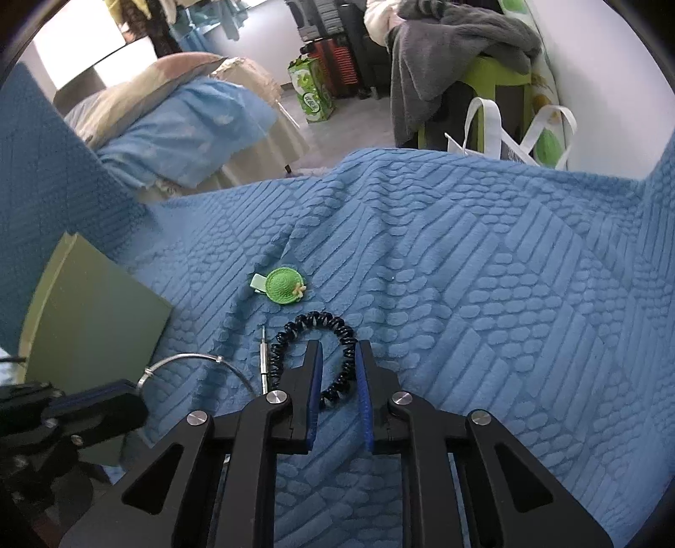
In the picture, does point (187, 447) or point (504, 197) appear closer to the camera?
point (187, 447)

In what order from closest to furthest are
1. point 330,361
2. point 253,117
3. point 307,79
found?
point 330,361
point 253,117
point 307,79

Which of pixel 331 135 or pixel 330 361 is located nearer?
pixel 330 361

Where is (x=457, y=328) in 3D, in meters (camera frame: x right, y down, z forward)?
(0.066, 0.025, 0.127)

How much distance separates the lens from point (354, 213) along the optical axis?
18.5cm

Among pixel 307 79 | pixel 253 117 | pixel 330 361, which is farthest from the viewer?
pixel 307 79

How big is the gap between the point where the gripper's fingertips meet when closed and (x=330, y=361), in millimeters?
10

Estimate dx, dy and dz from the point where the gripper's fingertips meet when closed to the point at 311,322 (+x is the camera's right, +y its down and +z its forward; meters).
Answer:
(-0.015, -0.013, 0.019)

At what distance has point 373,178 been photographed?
0.195m

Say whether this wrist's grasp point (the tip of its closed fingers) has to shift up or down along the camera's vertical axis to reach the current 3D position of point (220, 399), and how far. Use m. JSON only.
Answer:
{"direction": "down", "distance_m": 0.038}

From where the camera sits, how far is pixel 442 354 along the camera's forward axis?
0.122 m

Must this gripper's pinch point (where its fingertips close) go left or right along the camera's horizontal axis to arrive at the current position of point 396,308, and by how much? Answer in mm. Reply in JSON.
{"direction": "right", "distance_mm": 33}

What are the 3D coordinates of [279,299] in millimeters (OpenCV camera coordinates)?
(-34, 11, 156)

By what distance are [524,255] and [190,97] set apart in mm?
641

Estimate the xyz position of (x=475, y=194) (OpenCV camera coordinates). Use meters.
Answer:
(0.105, -0.065, 0.167)

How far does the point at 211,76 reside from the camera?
424mm

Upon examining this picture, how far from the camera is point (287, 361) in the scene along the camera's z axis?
0.142 metres

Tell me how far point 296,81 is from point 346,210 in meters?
1.238

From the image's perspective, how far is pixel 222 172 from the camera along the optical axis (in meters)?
0.541

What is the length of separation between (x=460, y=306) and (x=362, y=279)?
0.197 ft

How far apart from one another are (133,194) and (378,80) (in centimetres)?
132.2

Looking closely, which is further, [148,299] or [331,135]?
[331,135]

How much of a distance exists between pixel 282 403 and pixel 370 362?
41mm

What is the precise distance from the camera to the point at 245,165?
623mm

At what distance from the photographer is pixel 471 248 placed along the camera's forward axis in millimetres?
147

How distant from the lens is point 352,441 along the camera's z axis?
111mm

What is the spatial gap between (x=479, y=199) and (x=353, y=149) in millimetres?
927
